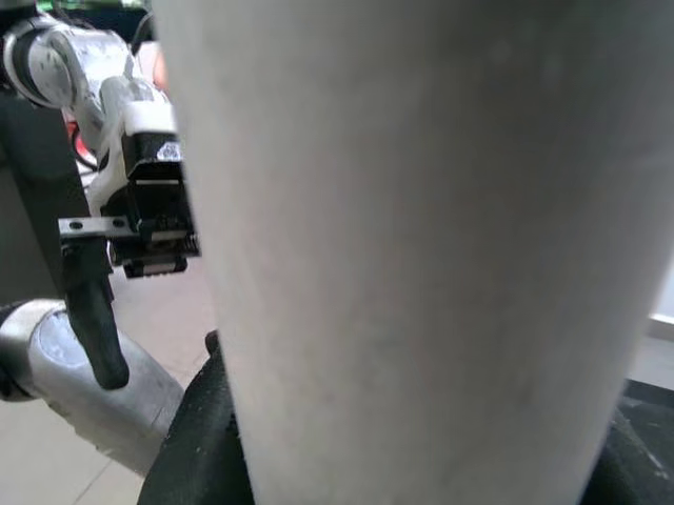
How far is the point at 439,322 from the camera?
1.99 inches

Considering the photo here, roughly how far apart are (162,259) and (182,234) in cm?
2.1

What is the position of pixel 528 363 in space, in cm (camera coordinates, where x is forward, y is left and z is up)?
(5.2, -2.3, -1.4)

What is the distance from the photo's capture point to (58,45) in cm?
28.4

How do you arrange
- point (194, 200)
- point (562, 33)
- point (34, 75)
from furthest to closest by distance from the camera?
1. point (34, 75)
2. point (194, 200)
3. point (562, 33)

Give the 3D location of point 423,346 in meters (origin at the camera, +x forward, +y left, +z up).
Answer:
(0.052, -0.010, -0.012)

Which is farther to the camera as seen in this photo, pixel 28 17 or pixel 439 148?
pixel 28 17

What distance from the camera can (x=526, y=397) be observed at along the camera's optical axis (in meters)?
0.05

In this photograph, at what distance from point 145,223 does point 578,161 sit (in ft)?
0.70

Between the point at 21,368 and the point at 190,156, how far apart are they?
36.2 centimetres

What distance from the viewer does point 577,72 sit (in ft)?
0.13

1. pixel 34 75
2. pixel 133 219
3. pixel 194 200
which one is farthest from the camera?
pixel 34 75

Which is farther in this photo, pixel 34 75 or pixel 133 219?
pixel 34 75

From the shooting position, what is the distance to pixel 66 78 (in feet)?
0.93

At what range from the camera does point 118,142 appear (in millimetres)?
215

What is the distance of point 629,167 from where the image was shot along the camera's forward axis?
4.5cm

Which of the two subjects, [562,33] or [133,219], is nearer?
[562,33]

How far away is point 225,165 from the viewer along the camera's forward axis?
0.169 feet

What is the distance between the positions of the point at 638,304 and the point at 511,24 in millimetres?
38

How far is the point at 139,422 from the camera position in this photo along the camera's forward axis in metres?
0.36

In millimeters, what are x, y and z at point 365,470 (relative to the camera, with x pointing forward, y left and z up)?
(60, -4, -31)

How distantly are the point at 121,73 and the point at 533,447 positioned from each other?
0.30m
